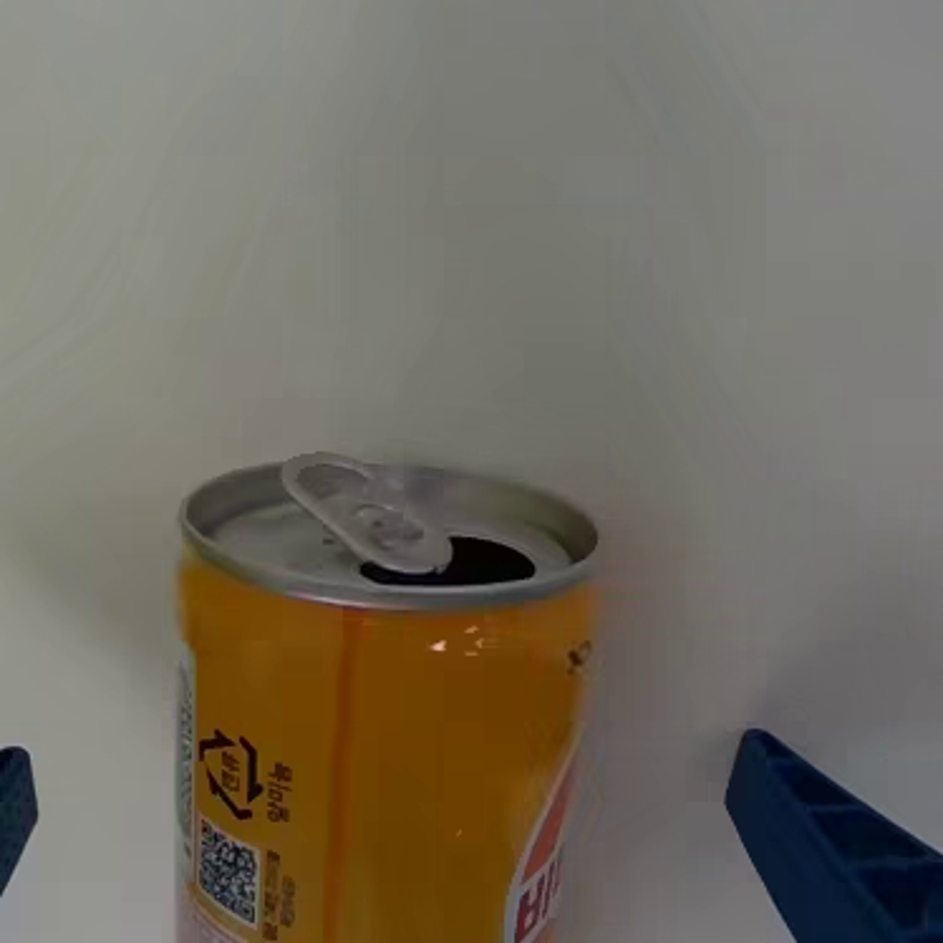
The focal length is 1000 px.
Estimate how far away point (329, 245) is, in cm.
14.7
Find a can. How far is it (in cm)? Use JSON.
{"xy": [387, 858], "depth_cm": 10.6}
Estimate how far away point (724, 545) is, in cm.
13.3
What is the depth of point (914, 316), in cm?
11.8
